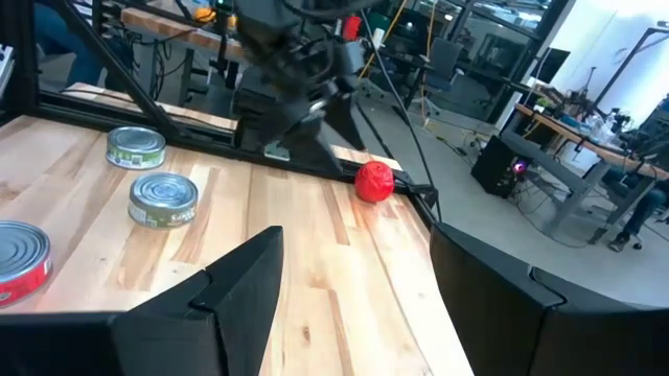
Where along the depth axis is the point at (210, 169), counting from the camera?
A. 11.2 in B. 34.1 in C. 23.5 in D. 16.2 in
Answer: C
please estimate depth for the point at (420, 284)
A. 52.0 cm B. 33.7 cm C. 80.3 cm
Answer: A
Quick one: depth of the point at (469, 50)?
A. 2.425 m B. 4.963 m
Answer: B
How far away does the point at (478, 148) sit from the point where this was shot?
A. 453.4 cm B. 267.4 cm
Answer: A
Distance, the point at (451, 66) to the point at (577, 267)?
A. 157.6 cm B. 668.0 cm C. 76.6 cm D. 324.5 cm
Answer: D
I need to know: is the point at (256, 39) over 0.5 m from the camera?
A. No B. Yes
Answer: A
